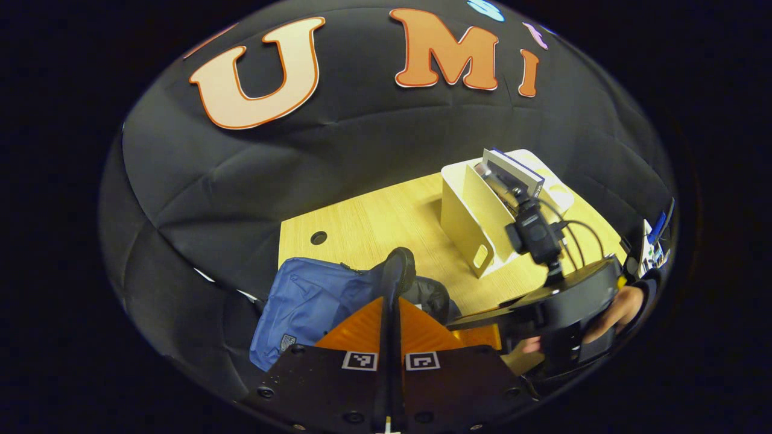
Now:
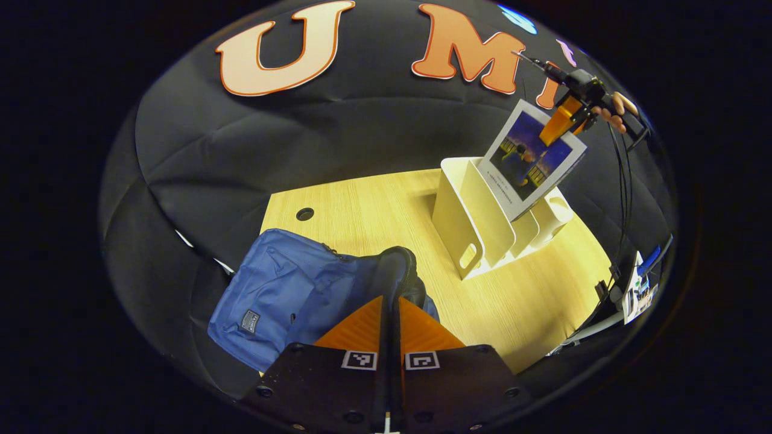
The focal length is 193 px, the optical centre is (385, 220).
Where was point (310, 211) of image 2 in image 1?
[323, 234]
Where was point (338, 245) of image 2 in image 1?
[356, 262]
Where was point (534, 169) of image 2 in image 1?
moved
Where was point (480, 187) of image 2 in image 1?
[481, 187]
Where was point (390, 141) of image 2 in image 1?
[387, 156]
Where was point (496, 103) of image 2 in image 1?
[481, 101]
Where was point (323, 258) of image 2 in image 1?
[344, 276]
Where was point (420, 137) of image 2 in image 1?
[415, 147]
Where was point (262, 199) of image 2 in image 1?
[273, 228]
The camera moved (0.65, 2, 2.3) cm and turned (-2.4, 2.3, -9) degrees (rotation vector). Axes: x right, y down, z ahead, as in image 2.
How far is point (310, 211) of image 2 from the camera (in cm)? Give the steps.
In image 1: (323, 234)
Lens distortion: small
Corrected for the turn = (323, 234) rotated by (2.4, -2.3, 9) degrees = (314, 215)
Shift in x = 314 − 310 = 4 px, too small to triangulate
Estimated depth ≈ 58.1 cm
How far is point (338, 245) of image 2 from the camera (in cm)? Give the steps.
In image 1: (356, 262)
Lens distortion: small
Corrected for the turn = (356, 262) rotated by (2.4, -2.3, 9) degrees = (343, 248)
Shift in x = 343 − 338 = 5 px, too small to triangulate
Estimated depth ≈ 49.6 cm
